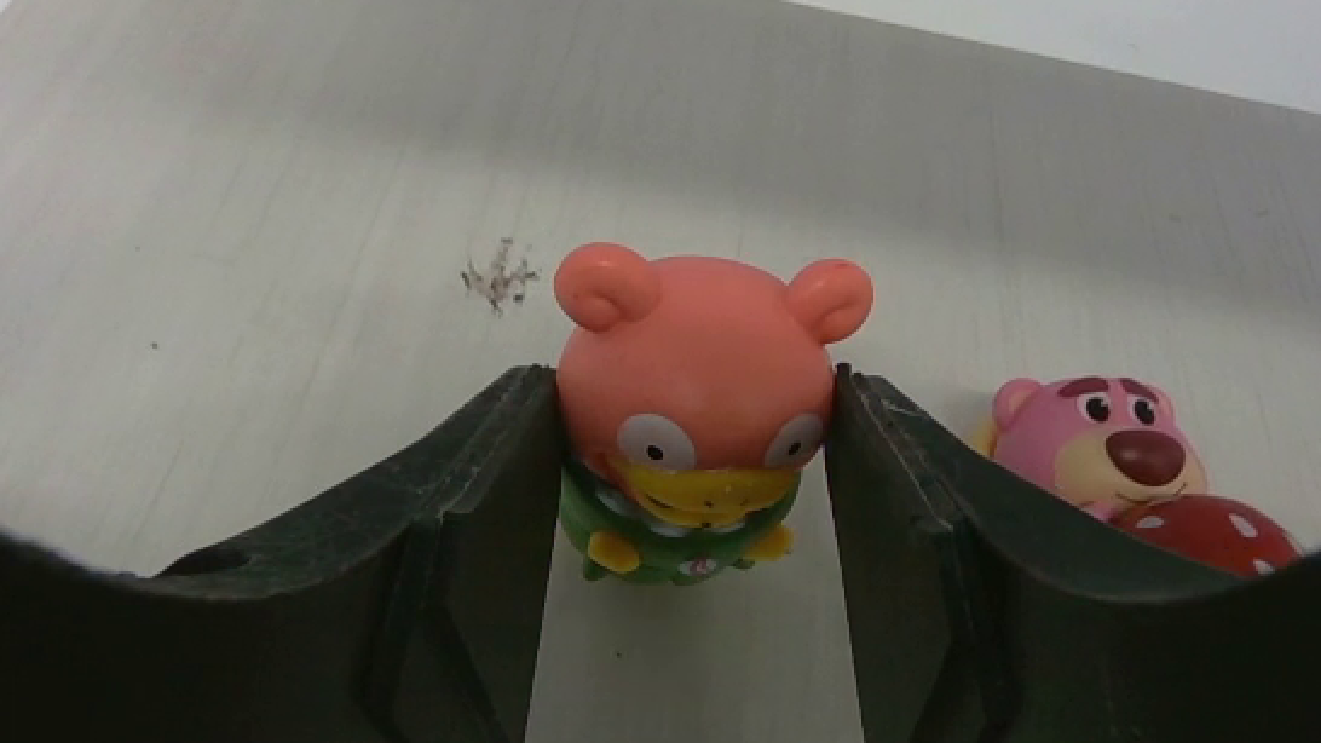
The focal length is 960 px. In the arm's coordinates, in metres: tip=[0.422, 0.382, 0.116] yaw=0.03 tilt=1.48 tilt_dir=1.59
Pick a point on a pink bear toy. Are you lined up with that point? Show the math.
Pink bear toy: pixel (1094, 432)
Going straight down, the gripper lands at: (683, 354)
Gap right in the picture ~ 0.070 m
Gap up in the picture ~ -0.007 m
Picture right, in the arm's axes = (cos(yaw), sin(yaw)) = (cos(0.03), sin(0.03)) = (1.000, 0.030)
Picture up, in the arm's axes = (-sin(yaw), cos(yaw)) = (-0.030, 1.000)
Move = gap right * picture right + gap up * picture up = 0.070 * (1.000, 0.030) + (-0.007) * (-0.030, 1.000) = (0.070, -0.005) m
Target = tip + move = (0.422, 0.382) + (0.070, -0.005) = (0.492, 0.377) m
Length of the move = sqrt(0.070**2 + (-0.005)**2) = 0.070 m
Lined up (within 0.02 m)? 0.070 >= 0.02, so no
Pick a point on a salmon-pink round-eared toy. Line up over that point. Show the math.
Salmon-pink round-eared toy: pixel (688, 359)
Going straight down, the gripper lands at: (683, 354)
Gap right in the picture ~ -0.002 m
Gap up in the picture ~ -0.012 m
Picture right, in the arm's axes = (cos(yaw), sin(yaw)) = (cos(0.03), sin(0.03)) = (1.000, 0.030)
Picture up, in the arm's axes = (-sin(yaw), cos(yaw)) = (-0.030, 1.000)
Move = gap right * picture right + gap up * picture up = -0.002 * (1.000, 0.030) + (-0.012) * (-0.030, 1.000) = (-0.002, -0.012) m
Target = tip + move = (0.422, 0.382) + (-0.002, -0.012) = (0.420, 0.370) m
Length of the move = sqrt((-0.002)**2 + (-0.012)**2) = 0.012 m
Lined up before moving (within 0.02 m)? 0.012 < 0.02, so yes
